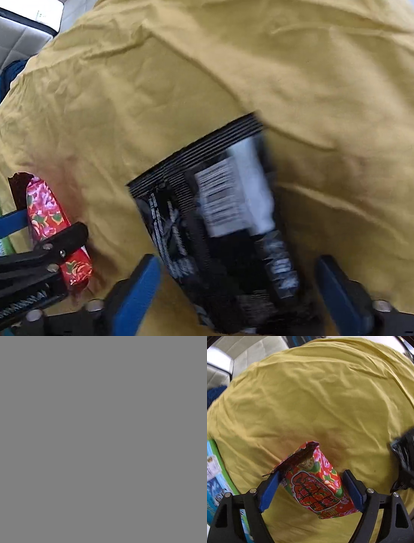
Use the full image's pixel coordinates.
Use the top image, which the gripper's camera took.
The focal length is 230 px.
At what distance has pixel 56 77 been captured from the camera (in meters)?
0.159

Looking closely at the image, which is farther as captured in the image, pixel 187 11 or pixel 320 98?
pixel 187 11

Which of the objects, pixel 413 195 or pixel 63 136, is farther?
pixel 63 136

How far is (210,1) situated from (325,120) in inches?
3.68

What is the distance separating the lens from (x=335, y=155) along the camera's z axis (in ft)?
0.293

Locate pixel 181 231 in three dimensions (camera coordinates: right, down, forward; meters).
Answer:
(-0.013, 0.031, 0.112)

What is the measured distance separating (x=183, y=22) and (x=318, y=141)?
0.103 m

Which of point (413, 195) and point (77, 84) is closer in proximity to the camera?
point (413, 195)

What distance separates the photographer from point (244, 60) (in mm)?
106

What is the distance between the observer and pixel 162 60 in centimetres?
12.4

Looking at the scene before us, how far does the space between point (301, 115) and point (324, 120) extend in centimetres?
1.0

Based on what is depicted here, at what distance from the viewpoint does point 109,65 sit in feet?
0.461

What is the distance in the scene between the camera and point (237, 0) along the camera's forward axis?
10.1 centimetres

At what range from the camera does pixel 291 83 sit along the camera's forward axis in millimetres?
95

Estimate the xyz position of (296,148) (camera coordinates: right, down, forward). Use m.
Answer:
(0.039, -0.009, 0.096)

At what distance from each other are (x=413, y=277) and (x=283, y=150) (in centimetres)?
10.1

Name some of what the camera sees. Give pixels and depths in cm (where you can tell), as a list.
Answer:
- red bag (50, 218): 16.0 cm
- black snack bag (228, 233)

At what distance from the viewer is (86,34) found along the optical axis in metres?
0.150
